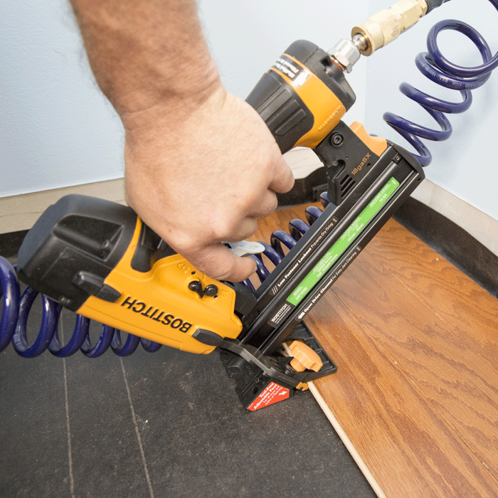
**Question:** How far away from the viewer does the bostitch logo sticker @ column 156, row 314 sit?
**Answer:** 46.0 centimetres

**Question:** How long would the red warning sticker @ column 269, row 396 be if I held it up to a ruler?
**Answer:** 4.5 centimetres

**Question:** Sanity check: how long is the bostitch logo sticker @ column 156, row 314 really?
**Answer:** 6.0 centimetres

